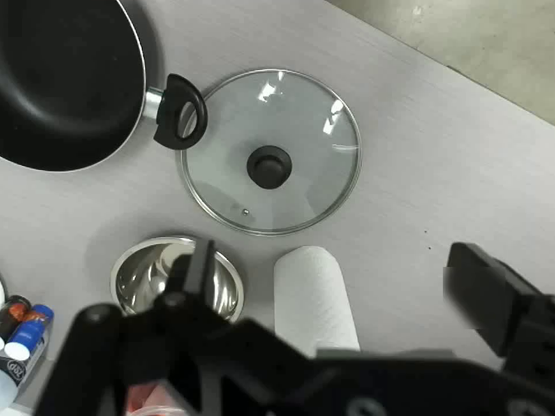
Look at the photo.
> Please determine how far apart the lid at (306, 121) and pixel (209, 365) are. In millimetres, please. A rough figure will do.
500 mm
> Distance between pixel (491, 175) and pixel (144, 216) please
In millimetres, please. A rough figure will do.
503 mm
> How much extra distance from the camera does pixel (491, 175) have compared with pixel (209, 365)? In millimetres, please. A rough figure will do.
510 mm
> In three-dimensional space, how far apart are pixel (288, 329) and pixel (528, 41)? In millimetres, please. A rough figure will do.
1298 mm
> Need to know the nearer one: pixel (26, 191) or pixel (528, 41).
pixel (26, 191)
> Depth to the lid at (306, 121), please. In millimetres, please. A rough figure will do.
568 mm
> Which of these two is further from the camera: pixel (288, 329), pixel (144, 216)?
pixel (144, 216)
> need distance pixel (26, 191) to pixel (285, 117)
In millimetres, please. A rough figure will do.
409 mm
